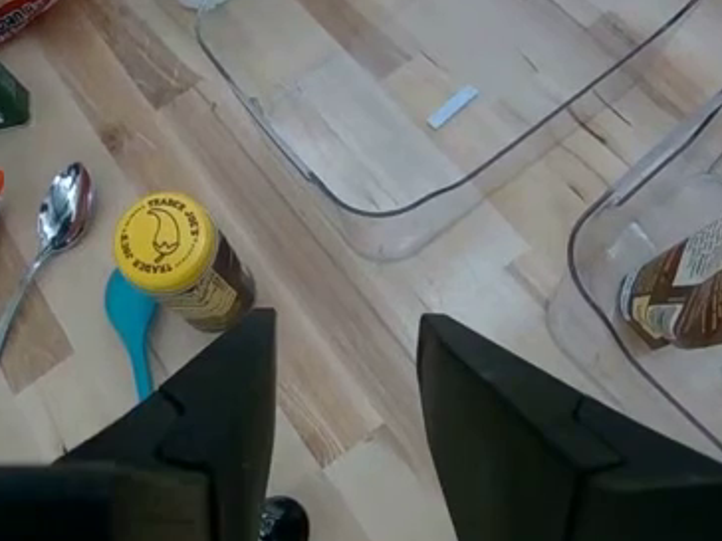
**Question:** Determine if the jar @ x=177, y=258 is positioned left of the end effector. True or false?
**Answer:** True

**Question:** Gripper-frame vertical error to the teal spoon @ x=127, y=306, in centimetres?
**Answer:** 12.8 cm down

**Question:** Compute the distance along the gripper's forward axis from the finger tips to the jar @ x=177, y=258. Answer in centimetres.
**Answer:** ~17.9 cm

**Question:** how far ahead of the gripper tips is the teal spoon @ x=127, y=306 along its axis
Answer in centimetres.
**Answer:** ~26.0 cm

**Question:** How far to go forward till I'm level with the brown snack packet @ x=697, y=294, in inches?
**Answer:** ~6.6 in

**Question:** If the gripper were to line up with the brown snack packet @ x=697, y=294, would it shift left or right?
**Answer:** Right

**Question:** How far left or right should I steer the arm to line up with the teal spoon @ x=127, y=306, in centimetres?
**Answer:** 11.1 cm left

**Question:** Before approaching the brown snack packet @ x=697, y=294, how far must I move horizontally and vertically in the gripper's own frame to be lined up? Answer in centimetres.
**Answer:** 17.4 cm right, 7.4 cm down

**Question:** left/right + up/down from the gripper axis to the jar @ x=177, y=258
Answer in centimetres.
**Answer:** 6.3 cm left, 6.1 cm down

